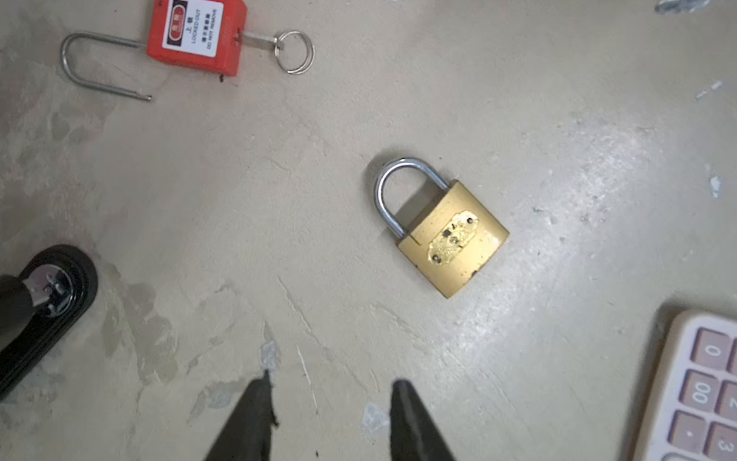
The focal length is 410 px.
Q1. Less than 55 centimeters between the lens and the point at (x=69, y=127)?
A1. Yes

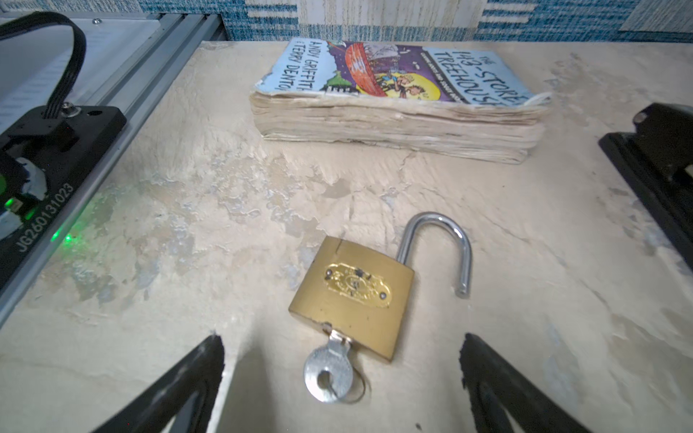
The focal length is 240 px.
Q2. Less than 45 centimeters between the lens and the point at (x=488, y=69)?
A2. Yes

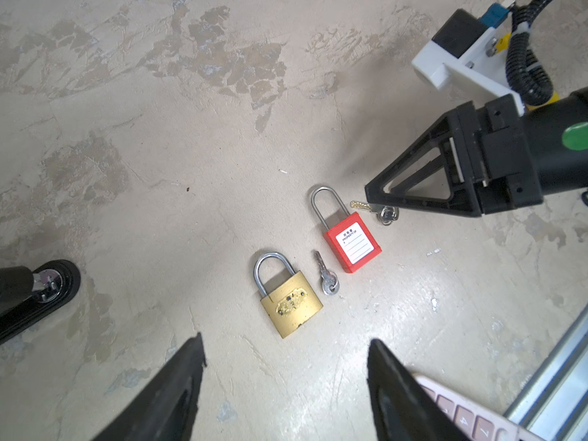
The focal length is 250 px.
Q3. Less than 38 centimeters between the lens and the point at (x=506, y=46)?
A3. Yes

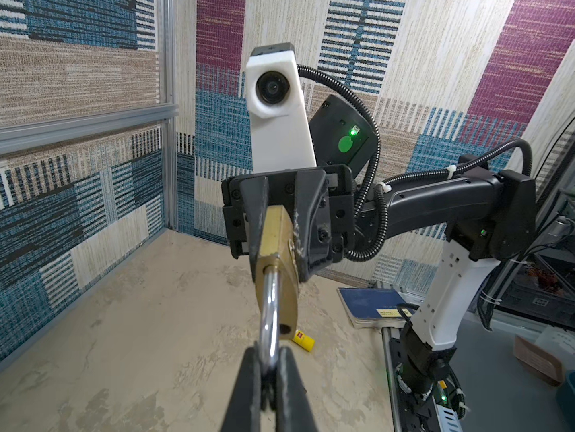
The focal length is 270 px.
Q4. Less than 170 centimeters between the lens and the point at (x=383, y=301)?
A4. Yes

